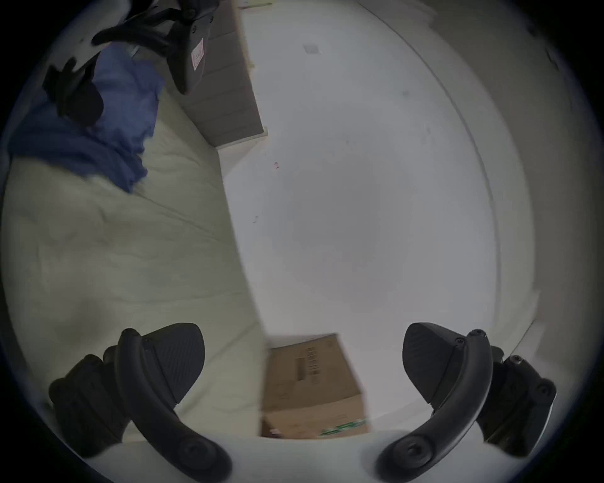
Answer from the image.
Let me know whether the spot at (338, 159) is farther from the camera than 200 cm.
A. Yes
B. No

B

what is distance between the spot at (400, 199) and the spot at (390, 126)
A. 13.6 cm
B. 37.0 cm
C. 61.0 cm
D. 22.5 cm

C

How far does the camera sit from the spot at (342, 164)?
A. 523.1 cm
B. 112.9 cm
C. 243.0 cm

B

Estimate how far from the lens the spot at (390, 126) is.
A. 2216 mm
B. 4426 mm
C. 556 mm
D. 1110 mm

D

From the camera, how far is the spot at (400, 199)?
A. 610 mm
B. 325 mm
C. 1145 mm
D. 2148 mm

C

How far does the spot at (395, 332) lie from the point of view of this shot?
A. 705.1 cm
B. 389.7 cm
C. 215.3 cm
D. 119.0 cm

D

